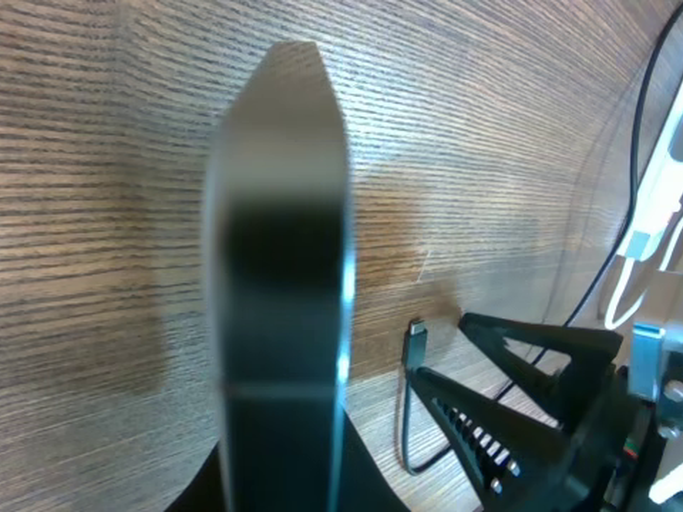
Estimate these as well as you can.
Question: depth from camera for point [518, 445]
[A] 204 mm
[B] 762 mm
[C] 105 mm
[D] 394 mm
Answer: [A]

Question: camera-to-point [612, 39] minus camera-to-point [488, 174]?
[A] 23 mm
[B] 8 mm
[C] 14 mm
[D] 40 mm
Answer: [D]

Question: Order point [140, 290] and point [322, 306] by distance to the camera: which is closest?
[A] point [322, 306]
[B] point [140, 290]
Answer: [A]

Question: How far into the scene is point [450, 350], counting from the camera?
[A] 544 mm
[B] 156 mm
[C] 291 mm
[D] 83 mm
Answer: [C]

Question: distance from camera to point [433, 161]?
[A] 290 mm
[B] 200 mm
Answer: [B]

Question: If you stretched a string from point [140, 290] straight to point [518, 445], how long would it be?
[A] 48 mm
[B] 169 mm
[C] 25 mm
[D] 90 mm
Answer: [B]

